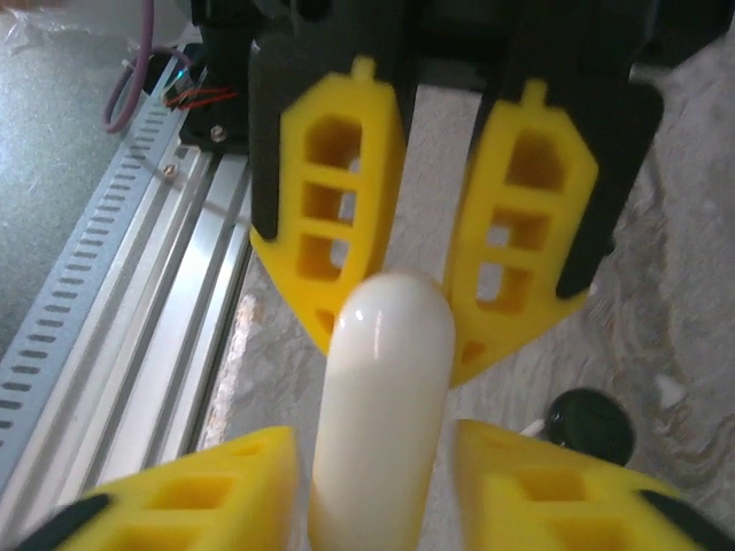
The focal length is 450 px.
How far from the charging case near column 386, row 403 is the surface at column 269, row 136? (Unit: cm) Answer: 5.2
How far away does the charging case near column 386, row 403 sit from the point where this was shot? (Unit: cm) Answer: 7.5
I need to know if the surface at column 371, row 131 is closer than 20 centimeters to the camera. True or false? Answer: true
